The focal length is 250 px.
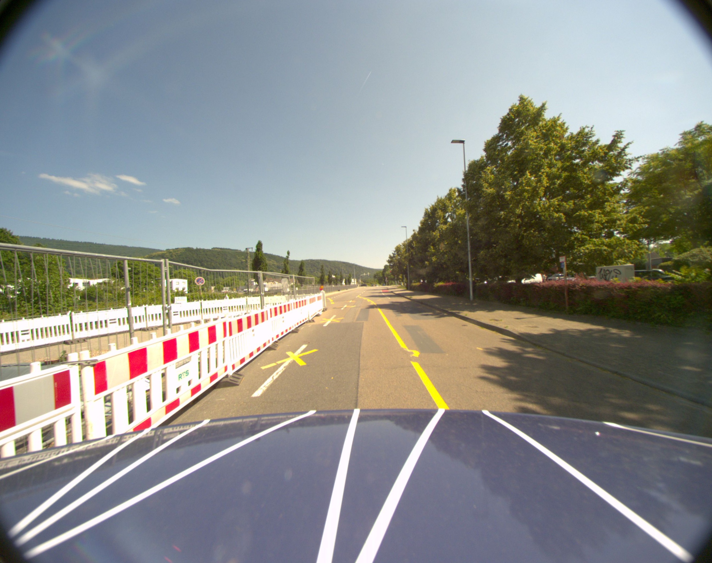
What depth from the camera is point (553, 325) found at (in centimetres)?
786

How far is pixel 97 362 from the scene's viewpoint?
6124 mm

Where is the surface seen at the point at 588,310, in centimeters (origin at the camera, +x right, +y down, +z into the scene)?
(732, 84, 792)

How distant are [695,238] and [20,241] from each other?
118013mm

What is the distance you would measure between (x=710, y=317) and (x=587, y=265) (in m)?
6.88

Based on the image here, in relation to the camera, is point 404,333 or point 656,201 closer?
point 404,333

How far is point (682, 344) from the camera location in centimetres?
527

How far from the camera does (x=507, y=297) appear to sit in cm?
1220

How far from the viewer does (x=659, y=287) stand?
6.48m

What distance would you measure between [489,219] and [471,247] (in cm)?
280

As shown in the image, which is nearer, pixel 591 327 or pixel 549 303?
pixel 591 327

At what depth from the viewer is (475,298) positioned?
51.6ft

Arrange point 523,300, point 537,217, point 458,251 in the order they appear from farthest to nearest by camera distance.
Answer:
point 458,251 > point 537,217 > point 523,300

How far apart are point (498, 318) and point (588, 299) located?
276 cm

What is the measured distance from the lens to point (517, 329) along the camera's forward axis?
7853mm

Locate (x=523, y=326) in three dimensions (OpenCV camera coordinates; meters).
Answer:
(5.35, 1.37, 8.08)

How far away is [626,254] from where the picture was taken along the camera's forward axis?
419 inches

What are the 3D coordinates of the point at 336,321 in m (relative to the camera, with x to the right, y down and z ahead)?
(-0.92, 1.66, 11.07)

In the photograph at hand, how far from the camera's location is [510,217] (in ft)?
39.7

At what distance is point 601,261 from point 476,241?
18.9ft

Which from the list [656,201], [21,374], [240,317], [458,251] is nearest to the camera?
[21,374]

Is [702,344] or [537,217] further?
[537,217]

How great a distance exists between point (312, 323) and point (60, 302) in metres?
14.5
